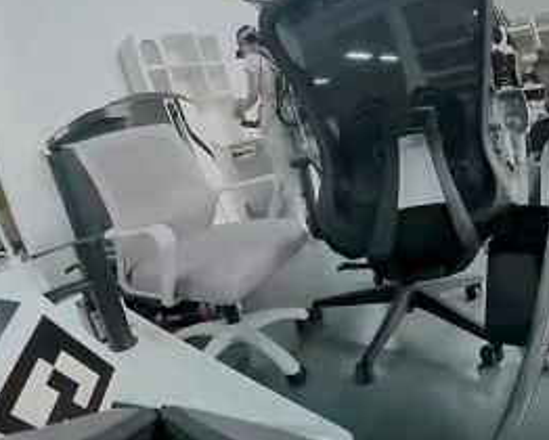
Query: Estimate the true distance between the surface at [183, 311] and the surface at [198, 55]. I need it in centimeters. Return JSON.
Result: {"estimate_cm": 245.4}
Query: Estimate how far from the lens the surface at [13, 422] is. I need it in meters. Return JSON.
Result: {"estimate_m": 0.075}
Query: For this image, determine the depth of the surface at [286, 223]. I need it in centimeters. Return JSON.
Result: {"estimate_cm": 103.4}
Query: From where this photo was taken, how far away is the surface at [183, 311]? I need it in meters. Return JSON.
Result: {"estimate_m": 1.154}
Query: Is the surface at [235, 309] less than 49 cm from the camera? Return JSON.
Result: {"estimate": false}
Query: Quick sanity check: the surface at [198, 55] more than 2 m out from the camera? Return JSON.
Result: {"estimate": true}
